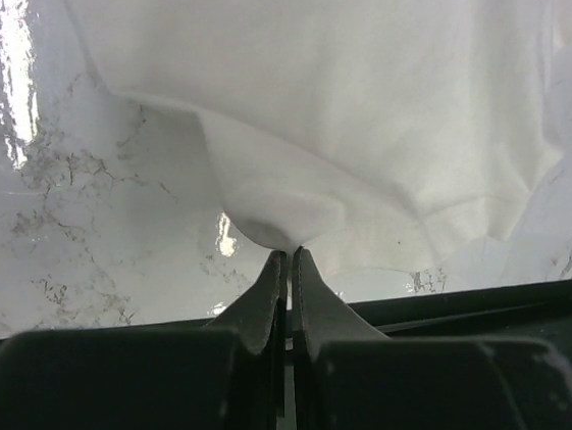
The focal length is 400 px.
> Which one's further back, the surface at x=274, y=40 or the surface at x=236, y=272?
The surface at x=236, y=272.
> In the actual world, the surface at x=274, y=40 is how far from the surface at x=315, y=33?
1.7 centimeters.
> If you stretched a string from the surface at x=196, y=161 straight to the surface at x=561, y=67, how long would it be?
19.6 centimeters.
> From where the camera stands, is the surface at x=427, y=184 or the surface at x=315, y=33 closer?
The surface at x=315, y=33.
